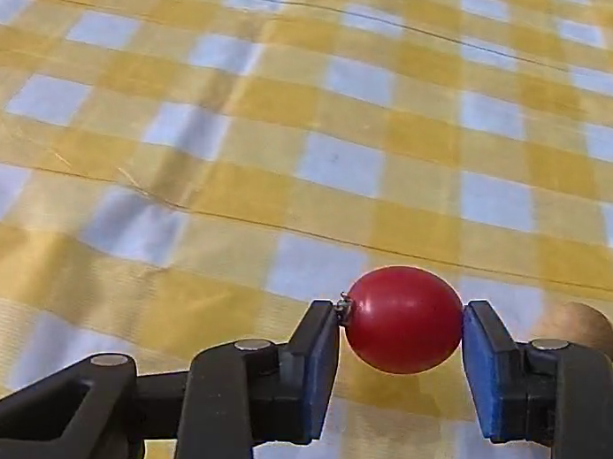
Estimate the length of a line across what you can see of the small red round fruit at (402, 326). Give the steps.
Physical size ≈ 2.5 cm
Edge pixels: (402, 266), (402, 373)
Apparent size = 373 − 266 = 107 px
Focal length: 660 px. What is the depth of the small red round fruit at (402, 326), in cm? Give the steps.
Depth = focal length × physical size / apparent size = 660 × 2.5 / 107 = 15.4 cm
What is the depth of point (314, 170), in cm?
24.7
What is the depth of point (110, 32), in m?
0.283
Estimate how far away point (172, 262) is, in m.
0.199
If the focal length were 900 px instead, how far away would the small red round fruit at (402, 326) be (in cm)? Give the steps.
Depth = focal length × physical size / apparent size = 900 × 2.5 / 107 = 21.0 cm
